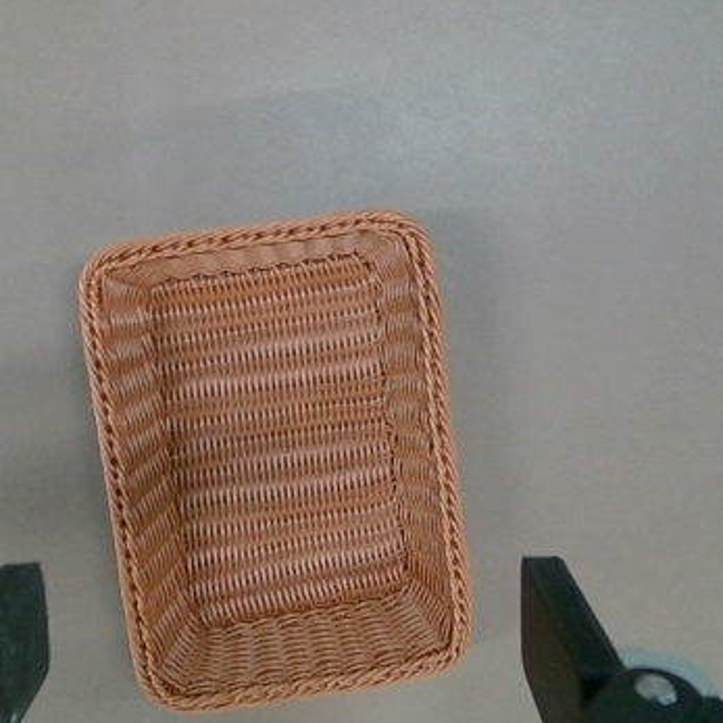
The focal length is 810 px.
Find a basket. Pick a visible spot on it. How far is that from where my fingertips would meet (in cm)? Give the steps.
Where the fingertips would meet: pixel (285, 574), depth ≈ 16.4 cm
Basket: pixel (265, 359), depth ≈ 61.1 cm
Ahead = object depth − fingertip depth = 61.1 − 16.4 = 44.7 cm
Right of the fingertips ≈ -4.4 cm
Down from the fingertips ≈ 0.0 cm
Straight-line distance = √(ahead² + right² + down²) = √(44.7² + (-4.4)² + 0.0²) = 44.9 cm
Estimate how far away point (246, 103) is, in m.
0.596
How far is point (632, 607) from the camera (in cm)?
64.4
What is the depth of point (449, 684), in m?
0.642
